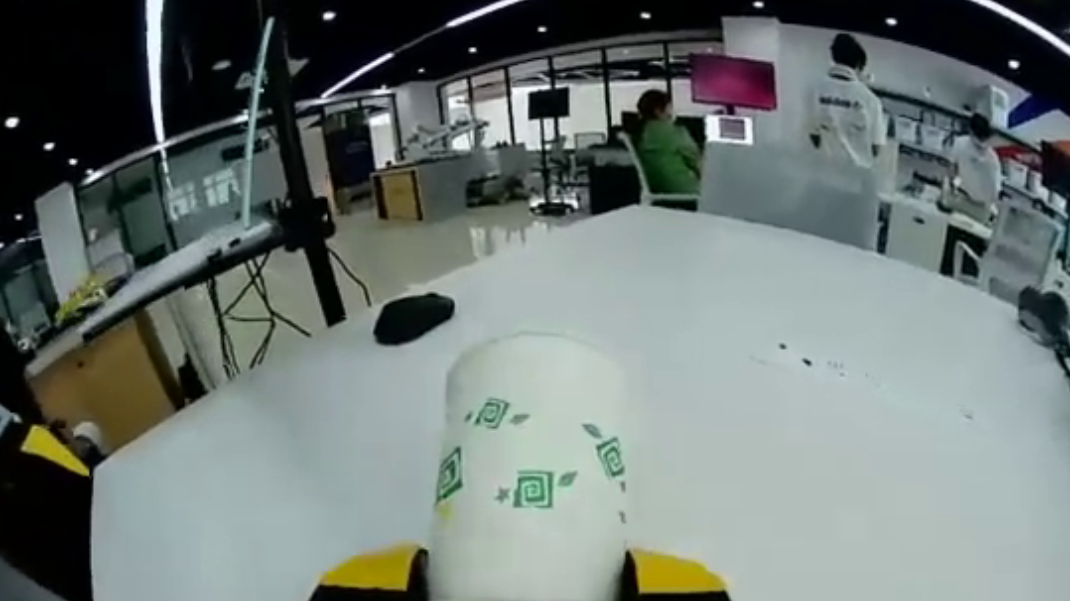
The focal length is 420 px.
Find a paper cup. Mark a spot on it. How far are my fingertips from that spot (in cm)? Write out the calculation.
Where the fingertips would meet: at (554, 520), depth ≈ 12.8 cm
Paper cup: at (533, 465), depth ≈ 10.1 cm
Ahead = object depth - fingertip depth = 10.1 - 12.8 = -2.7 cm
Right of the fingertips ≈ -0.8 cm
Down from the fingertips ≈ -2.7 cm
Total distance = sqrt(ahead^2 + right^2 + down^2) = sqrt((-2.7)^2 + (-0.8)^2 + (-2.7)^2) = 3.9 cm
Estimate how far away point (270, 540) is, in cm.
22.3
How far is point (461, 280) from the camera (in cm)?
60.2
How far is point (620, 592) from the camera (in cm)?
9.2
